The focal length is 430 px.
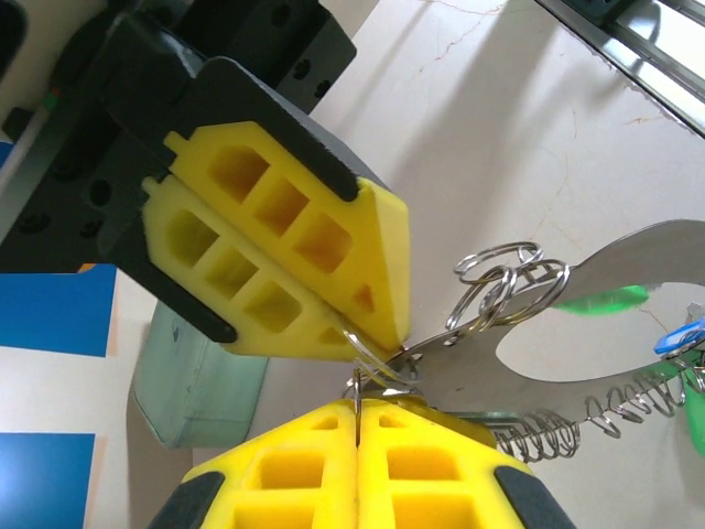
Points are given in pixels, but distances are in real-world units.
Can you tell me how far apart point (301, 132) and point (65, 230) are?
0.07 m

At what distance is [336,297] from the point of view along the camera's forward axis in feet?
0.31

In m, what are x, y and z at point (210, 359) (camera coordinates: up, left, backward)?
(-0.112, 0.166, -0.505)

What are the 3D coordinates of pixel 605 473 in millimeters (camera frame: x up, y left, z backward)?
(-118, -142, -241)

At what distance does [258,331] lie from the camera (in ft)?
0.32

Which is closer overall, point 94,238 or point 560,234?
point 94,238

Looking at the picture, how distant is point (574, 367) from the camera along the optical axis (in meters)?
0.27

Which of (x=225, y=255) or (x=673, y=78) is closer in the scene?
(x=225, y=255)

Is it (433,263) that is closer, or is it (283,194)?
(283,194)

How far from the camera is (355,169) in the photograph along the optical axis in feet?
0.30

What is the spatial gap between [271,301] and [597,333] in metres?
0.24

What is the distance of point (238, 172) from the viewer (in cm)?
9.1

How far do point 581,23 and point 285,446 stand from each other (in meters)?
0.38

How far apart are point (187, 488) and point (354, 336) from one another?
1.71 inches

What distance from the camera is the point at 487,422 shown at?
0.13 m

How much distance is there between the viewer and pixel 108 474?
1.983 ft

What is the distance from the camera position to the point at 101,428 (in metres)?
0.64

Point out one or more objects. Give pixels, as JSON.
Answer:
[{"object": "keyring", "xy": [509, 289]}]
